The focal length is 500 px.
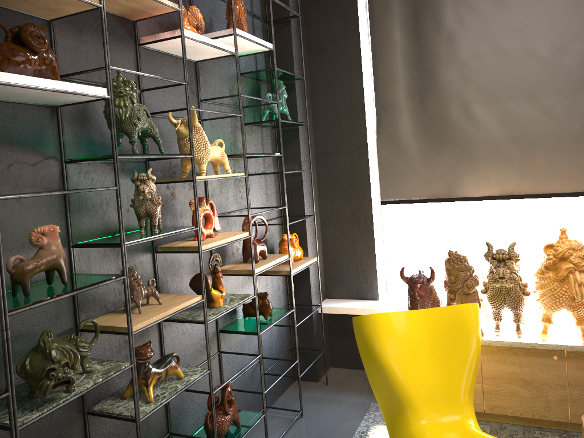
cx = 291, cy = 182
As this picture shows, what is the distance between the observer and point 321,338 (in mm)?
3931

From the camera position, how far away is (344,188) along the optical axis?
3959mm

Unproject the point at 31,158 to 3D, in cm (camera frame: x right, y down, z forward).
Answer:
(-96, -9, 187)

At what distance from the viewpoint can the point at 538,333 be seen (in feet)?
9.90

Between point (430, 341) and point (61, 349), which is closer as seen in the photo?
point (61, 349)

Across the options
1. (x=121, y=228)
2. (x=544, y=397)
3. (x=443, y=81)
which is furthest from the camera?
(x=443, y=81)

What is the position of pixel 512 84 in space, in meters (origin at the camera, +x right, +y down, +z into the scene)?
(1.50, -0.67, 3.44)

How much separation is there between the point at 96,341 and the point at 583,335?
2550 mm

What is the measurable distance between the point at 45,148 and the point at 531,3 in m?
3.11

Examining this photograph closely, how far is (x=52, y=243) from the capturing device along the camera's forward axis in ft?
5.69

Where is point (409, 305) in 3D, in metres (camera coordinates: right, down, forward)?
(0.74, 0.77, 3.17)

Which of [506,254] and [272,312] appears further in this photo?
[272,312]

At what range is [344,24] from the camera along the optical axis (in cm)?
388

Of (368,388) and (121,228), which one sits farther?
(368,388)

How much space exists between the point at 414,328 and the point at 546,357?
3.19 ft

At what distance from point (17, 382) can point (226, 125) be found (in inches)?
72.4

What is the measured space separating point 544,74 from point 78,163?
294 cm

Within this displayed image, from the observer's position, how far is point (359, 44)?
12.6ft

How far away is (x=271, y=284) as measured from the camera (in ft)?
11.8

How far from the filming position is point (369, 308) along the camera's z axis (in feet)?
12.3

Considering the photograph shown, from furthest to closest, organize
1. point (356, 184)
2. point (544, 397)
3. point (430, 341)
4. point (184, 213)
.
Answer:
1. point (356, 184)
2. point (544, 397)
3. point (184, 213)
4. point (430, 341)

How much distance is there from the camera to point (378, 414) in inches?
128

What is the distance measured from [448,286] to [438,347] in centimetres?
65
